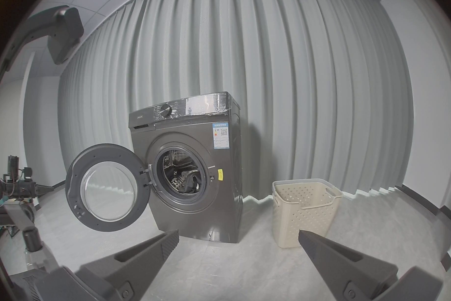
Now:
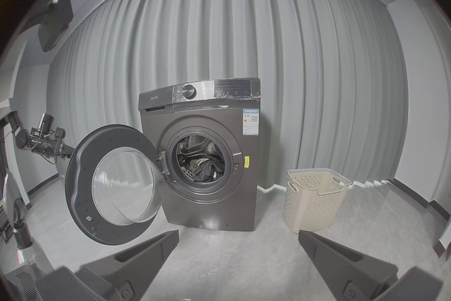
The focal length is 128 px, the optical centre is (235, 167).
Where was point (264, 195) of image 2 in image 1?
[257, 206]
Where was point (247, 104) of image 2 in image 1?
[216, 119]
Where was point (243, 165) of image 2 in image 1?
[218, 178]
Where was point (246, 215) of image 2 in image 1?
[227, 227]
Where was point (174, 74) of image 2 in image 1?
[168, 88]
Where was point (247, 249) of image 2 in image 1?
[227, 260]
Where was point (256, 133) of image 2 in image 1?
[227, 146]
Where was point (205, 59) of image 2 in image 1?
[195, 74]
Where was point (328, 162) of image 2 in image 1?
[327, 171]
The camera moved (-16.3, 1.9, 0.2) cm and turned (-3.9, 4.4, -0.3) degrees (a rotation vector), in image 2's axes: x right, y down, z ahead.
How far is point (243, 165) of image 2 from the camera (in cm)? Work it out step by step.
In image 1: (218, 178)
Lens distortion: small
Corrected for the turn = (218, 178) rotated by (3.9, -4.4, 0.3) degrees = (208, 169)
Disparity in x = 208 - 243 = -35 px
Pixels from centre = 208 - 235 = -27 px
Depth = (focal length * move right - pixels from centre * move ahead) / disparity = (128 * (-16.3) - (-27) * 0.2) / (-35) = (-2086.4 - (-5.4)) / (-35) = -2081 / (-35) = 59.5 cm
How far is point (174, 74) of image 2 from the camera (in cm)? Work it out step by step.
In image 1: (168, 88)
Lens distortion: too large to triangulate
Depth by eye: about 85.0 cm
